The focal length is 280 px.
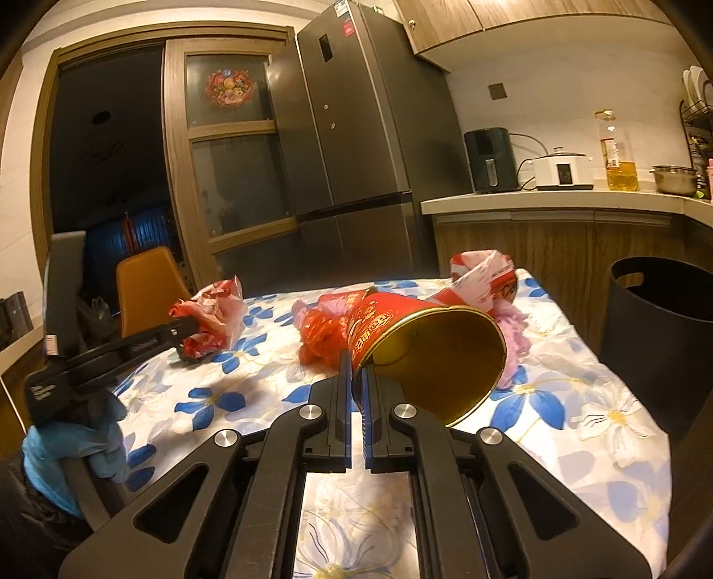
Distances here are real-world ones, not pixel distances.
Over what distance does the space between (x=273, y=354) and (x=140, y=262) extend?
4.121ft

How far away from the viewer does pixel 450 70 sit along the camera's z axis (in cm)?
106.9

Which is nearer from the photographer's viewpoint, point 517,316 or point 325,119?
point 517,316

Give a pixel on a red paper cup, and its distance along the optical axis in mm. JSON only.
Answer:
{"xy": [424, 352], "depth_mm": 167}

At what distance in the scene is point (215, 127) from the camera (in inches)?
42.89

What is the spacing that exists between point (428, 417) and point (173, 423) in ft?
0.992

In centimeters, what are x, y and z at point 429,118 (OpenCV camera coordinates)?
(33.1, -76.6, 101.9)

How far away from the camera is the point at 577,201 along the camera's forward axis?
57.8 centimetres

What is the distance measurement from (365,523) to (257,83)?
6.085 feet

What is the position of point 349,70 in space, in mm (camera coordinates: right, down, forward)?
(-22, -855, 815)

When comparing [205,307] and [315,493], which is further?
[205,307]

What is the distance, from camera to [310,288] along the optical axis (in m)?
1.562

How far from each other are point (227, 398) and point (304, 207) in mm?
1194

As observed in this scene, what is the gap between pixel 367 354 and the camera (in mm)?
109

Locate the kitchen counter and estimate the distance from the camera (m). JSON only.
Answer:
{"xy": [557, 205], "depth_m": 0.631}

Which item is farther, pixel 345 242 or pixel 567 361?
pixel 345 242

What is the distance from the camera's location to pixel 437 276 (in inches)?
42.65

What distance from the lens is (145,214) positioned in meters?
3.666

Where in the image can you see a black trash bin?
[660, 339]

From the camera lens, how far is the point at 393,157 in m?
0.874
